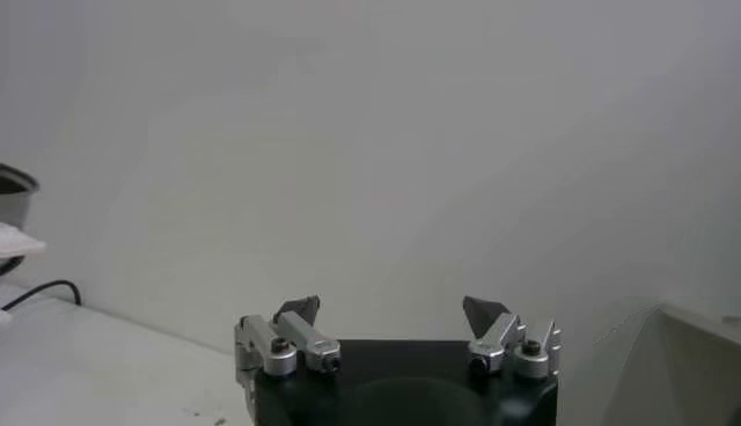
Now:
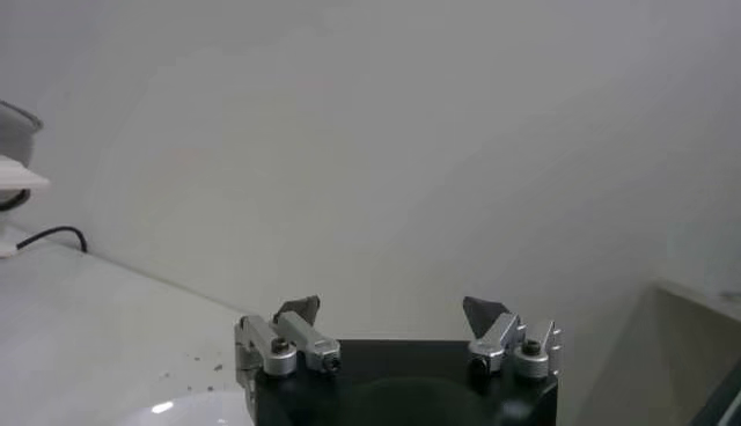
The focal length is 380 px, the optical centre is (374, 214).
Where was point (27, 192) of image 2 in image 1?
[20, 259]
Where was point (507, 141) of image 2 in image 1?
[499, 176]
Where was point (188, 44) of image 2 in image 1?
[182, 97]
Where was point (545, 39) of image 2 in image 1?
[528, 77]
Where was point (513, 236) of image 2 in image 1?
[511, 269]
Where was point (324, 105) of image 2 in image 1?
[318, 149]
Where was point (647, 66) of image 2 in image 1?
[628, 98]
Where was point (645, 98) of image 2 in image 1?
[629, 129]
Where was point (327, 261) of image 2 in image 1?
[326, 303]
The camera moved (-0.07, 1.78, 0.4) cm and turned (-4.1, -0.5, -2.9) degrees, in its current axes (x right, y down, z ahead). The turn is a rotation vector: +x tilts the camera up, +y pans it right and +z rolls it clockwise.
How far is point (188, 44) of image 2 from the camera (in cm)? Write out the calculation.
Same point in image 1: (182, 97)
Lens distortion: small
Corrected for the turn = (182, 97) rotated by (4.1, 0.5, 2.9) degrees = (188, 57)
Disparity in y = 57 − 44 = 13 px
Pixels from centre = 57 − 214 = -157 px
Depth = (focal length × move down − pixels from centre × move ahead) ÷ disparity = (380 × 1.78 − (-157) × 0.4) ÷ 13 = (676.4 − (-62.8)) ÷ 13 = 739.2 ÷ 13 = 56.9 cm
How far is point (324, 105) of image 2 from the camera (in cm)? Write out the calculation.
Same point in image 1: (318, 149)
Lens distortion: small
Corrected for the turn = (318, 149) rotated by (4.1, 0.5, 2.9) degrees = (325, 118)
Disparity in y = 118 − 105 = 13 px
Pixels from centre = 118 − 214 = -96 px
Depth = (focal length × move down − pixels from centre × move ahead) ÷ disparity = (380 × 1.78 − (-96) × 0.4) ÷ 13 = (676.4 − (-38.4)) ÷ 13 = 714.8 ÷ 13 = 55.0 cm
